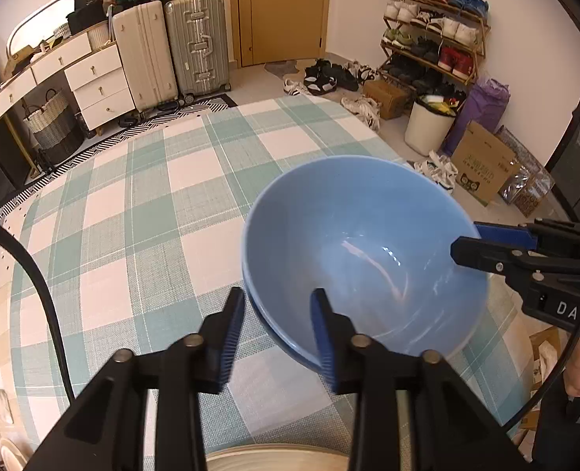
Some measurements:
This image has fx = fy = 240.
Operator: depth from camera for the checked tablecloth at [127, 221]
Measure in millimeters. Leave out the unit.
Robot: 320
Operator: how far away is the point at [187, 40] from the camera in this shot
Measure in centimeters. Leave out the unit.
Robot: 116.5
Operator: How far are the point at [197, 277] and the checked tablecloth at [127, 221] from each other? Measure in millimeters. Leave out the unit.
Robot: 166
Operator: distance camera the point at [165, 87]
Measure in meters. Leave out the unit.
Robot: 1.391
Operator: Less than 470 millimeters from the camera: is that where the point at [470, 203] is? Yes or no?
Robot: no
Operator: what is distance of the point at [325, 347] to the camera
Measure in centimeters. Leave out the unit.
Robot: 7.9
